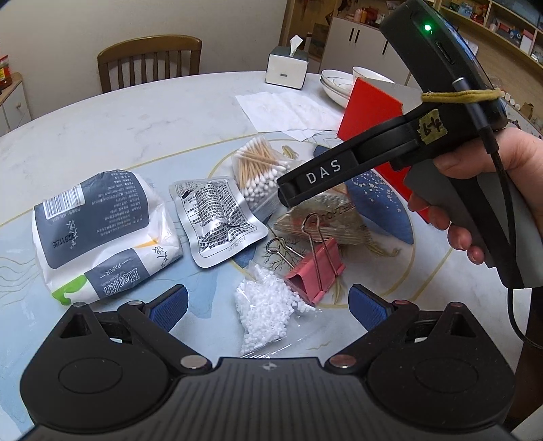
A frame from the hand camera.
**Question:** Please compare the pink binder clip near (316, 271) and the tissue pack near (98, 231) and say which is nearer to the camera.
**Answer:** The tissue pack is nearer the lens.

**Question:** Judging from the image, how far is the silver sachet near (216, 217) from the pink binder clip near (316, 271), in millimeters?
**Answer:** It's about 95 mm.

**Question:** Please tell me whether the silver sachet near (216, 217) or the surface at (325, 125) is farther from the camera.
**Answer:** The surface at (325, 125) is deeper.

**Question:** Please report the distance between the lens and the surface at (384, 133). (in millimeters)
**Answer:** Approximately 117 mm.

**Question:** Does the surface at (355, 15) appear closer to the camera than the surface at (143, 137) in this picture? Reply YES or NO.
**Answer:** NO

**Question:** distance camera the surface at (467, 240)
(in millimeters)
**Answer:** I'd say 129 mm.

